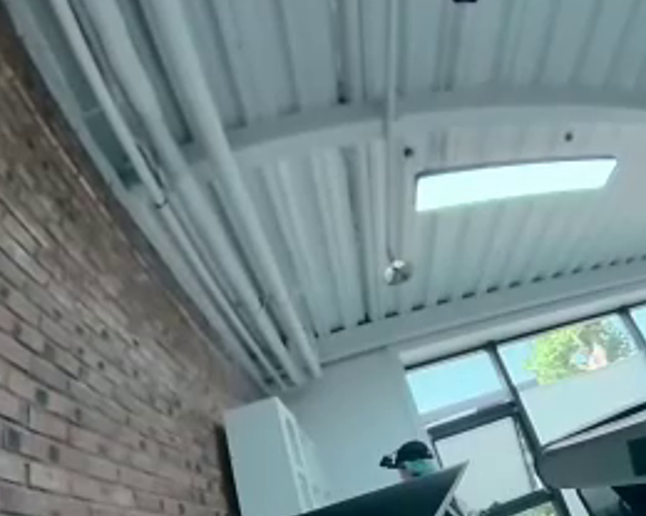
What's the straight distance from the point at (336, 477) over to the point at (122, 306) (feet)? Around 6.8ft
For this image, determine the depth of the point at (614, 390). [feet] Around 9.1ft
Where along the depth axis is the point at (336, 477), counting from the camera (feet)? Around 8.2ft
Looking at this photo, what's the depth of the point at (130, 420) (feet)? Around 3.4ft
Tell me the distance from the viewpoint to the point at (520, 400). [feet] Around 9.5ft
What is the distance between the camera and the point at (122, 306) (feet)? Around 4.2ft
Estimate the true distance between the point at (634, 150) and the point at (614, 390). [feet] Around 7.3ft
how far the point at (520, 400) from the point at (617, 140)
[feet] Around 7.5ft
